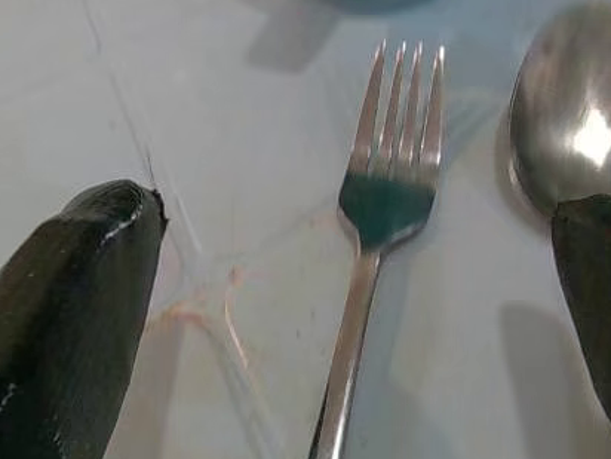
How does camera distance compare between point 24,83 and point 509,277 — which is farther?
point 24,83

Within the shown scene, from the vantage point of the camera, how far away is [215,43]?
0.198 metres

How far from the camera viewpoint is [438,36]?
185 mm

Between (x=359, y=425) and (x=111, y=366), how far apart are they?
0.052 m

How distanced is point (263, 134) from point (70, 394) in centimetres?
10.9

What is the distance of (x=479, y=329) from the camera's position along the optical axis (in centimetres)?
12.4

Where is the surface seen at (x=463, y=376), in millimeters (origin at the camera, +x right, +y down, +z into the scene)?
(30, 28, 118)

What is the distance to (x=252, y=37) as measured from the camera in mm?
198

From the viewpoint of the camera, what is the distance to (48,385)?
0.209ft

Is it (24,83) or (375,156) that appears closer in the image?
(375,156)

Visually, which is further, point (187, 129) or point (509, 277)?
point (187, 129)

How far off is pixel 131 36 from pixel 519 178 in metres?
0.144

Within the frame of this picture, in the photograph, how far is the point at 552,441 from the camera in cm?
10.9

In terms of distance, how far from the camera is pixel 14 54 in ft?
0.688

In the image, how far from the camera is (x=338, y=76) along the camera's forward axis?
179 millimetres

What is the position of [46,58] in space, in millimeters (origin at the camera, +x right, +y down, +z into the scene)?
(-92, -60, 206)

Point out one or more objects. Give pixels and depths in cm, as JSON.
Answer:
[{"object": "spoon", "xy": [595, 113], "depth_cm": 12.7}]

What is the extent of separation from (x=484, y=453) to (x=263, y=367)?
4.4cm
